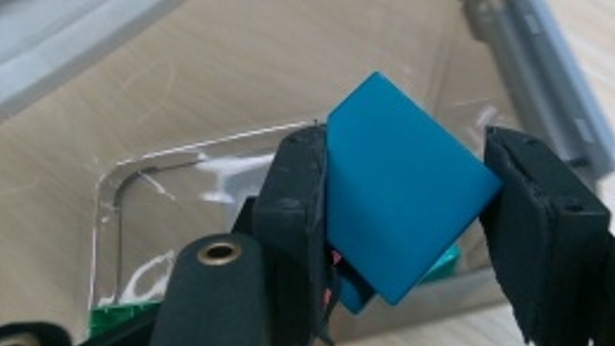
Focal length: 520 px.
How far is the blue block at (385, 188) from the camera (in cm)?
9.1
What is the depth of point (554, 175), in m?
0.081
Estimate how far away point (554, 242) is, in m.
0.071
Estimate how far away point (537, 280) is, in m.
0.075
